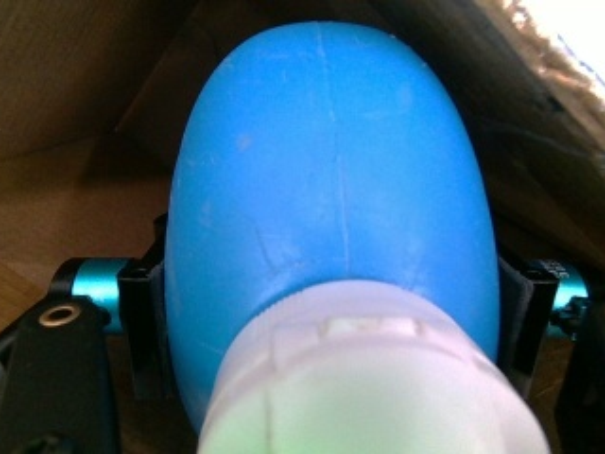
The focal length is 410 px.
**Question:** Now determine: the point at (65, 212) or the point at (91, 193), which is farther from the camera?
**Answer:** The point at (91, 193), it's more distant.

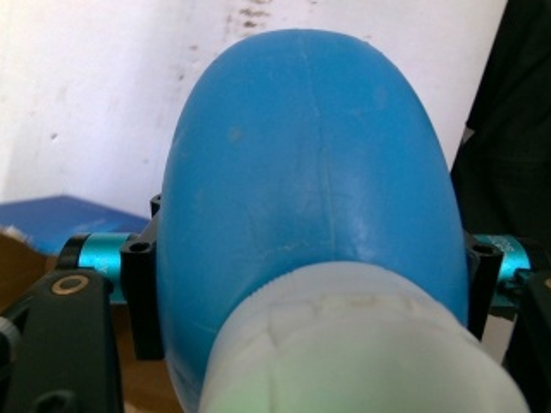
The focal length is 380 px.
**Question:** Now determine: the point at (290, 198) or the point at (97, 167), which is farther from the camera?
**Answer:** The point at (97, 167), it's more distant.

